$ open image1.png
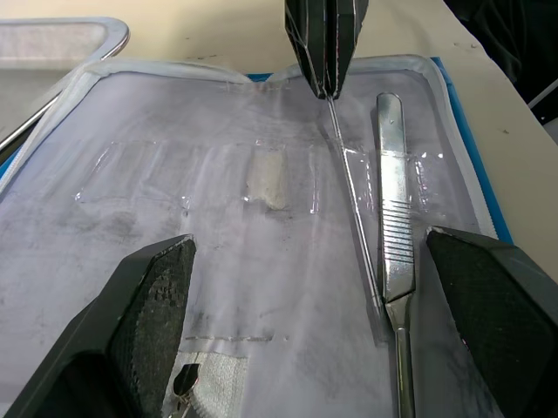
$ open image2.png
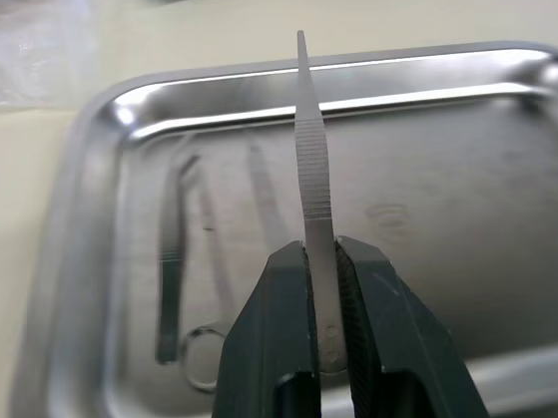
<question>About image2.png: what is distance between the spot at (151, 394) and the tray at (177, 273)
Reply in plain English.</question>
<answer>Straight line: 5.0 centimeters.</answer>
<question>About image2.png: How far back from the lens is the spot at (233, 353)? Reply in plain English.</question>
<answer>Estimated at 6.2 centimeters.</answer>
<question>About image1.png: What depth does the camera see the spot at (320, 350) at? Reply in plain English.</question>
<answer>Around 8.3 centimeters.</answer>
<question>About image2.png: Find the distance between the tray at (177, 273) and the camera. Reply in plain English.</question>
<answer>Looks like 16.6 centimeters.</answer>
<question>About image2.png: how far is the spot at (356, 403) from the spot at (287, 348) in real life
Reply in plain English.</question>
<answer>Looks like 2.0 centimeters.</answer>
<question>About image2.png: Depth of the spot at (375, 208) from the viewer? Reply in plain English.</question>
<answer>The camera is 19.8 centimeters from the spot at (375, 208).</answer>
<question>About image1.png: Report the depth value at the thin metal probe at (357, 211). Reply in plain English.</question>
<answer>11.1 centimeters, roughly.</answer>
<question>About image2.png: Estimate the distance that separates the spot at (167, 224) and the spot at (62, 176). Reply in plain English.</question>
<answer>6.1 centimeters or so.</answer>
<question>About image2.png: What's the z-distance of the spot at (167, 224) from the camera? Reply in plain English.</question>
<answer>It's about 18.2 centimeters away.</answer>
